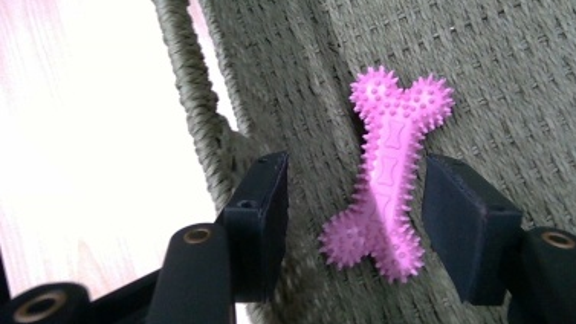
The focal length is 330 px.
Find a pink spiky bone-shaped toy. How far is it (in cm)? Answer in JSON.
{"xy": [390, 176], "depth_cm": 18.1}
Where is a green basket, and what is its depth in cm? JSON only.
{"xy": [535, 61], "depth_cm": 20.1}
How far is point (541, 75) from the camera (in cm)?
19.9
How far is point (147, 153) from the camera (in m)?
0.243
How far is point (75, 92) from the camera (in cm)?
25.9
